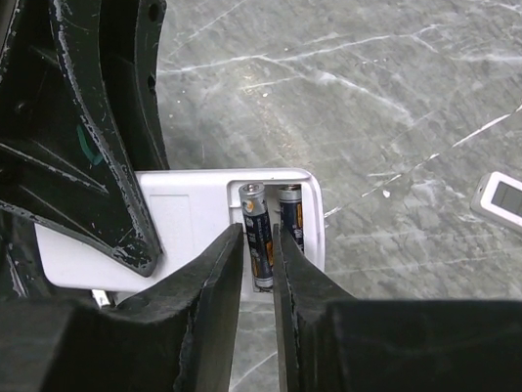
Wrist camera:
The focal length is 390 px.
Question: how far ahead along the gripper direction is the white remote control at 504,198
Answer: 11.8 centimeters

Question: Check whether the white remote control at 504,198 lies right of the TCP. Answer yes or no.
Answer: Yes

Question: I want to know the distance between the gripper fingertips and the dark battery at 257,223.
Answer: 0.6 centimeters

